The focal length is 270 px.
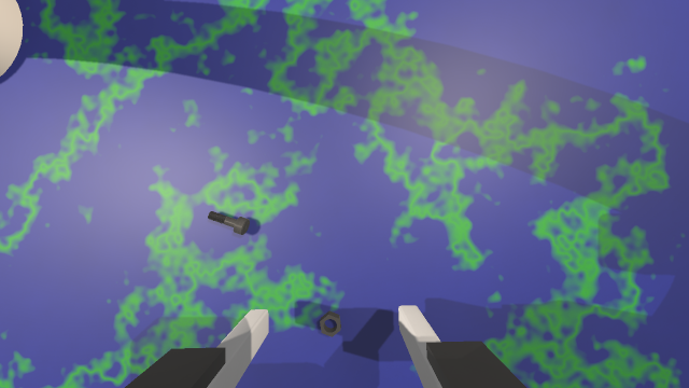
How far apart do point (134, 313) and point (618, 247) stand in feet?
1.094

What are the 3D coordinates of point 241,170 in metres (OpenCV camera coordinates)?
(-0.072, -0.016, 0.192)

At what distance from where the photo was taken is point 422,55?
19.1cm

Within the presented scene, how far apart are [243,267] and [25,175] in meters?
0.172

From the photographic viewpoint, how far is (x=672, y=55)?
0.187 meters

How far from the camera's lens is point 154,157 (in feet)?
0.636

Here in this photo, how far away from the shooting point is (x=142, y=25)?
0.648 feet

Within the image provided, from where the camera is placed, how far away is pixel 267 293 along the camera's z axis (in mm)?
188

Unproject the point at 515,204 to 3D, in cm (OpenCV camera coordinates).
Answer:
(11.6, 0.7, 18.6)

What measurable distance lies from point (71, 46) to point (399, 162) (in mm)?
251

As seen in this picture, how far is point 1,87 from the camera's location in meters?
0.199

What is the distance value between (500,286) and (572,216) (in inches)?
2.67

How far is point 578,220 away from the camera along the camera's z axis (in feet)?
0.605

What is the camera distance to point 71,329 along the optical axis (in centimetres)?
19.1
